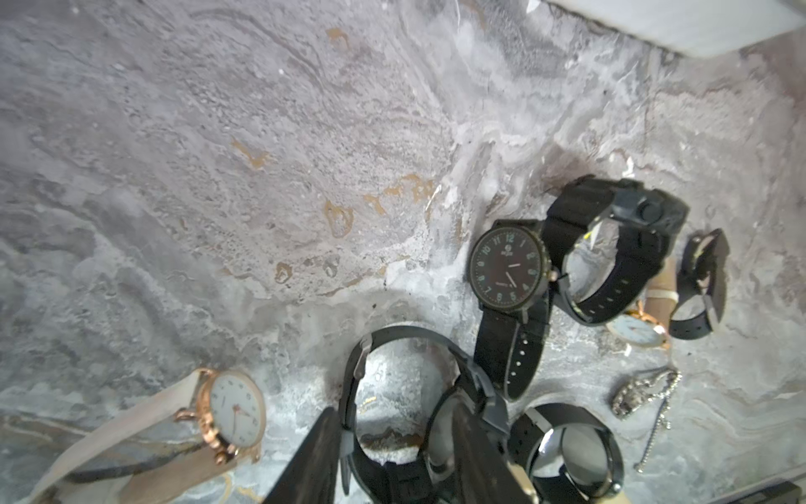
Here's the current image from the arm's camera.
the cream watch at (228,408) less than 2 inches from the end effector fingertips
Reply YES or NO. NO
